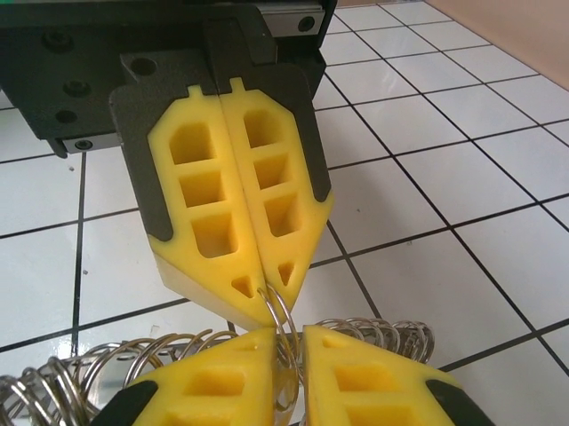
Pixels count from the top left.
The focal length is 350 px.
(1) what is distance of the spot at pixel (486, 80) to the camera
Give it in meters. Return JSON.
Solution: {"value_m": 0.48}
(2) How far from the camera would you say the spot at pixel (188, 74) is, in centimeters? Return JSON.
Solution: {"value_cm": 9}
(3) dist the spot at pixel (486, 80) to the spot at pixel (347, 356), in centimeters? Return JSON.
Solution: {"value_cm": 53}
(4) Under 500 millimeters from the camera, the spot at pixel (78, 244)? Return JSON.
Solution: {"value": true}
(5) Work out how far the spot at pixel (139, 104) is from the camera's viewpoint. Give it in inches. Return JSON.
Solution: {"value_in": 3}
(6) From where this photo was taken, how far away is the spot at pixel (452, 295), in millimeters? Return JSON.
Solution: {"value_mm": 261}
